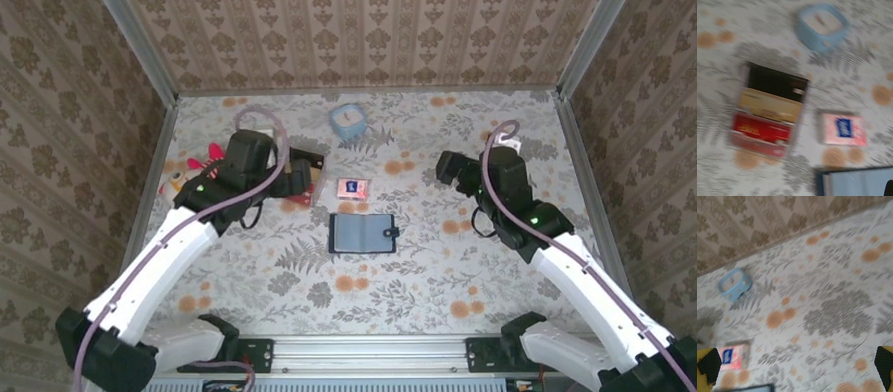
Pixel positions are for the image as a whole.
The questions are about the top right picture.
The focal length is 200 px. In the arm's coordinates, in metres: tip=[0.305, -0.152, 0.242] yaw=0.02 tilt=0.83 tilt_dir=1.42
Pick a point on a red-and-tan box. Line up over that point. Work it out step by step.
Red-and-tan box: pixel (768, 123)
Where the gripper would land: (762, 192)
Error right in the image ≈ 0.003 m
Error up in the image ≈ 0.096 m
Image right, in the arm's axes = (cos(yaw), sin(yaw)) = (cos(0.02), sin(0.02)) = (1.000, 0.020)
Image up, in the arm's axes = (-sin(yaw), cos(yaw)) = (-0.020, 1.000)
Move = error right · image right + error up · image up = 0.003 · (1.000, 0.020) + 0.096 · (-0.020, 1.000) = (0.001, 0.096) m
Goal = tip + move = (0.305, -0.152) + (0.001, 0.096) = (0.306, -0.056) m
Length of the move = √(0.001² + 0.096²) = 0.096 m
Lined up before moving (within 0.02 m)? 0.096 ≥ 0.02, so no
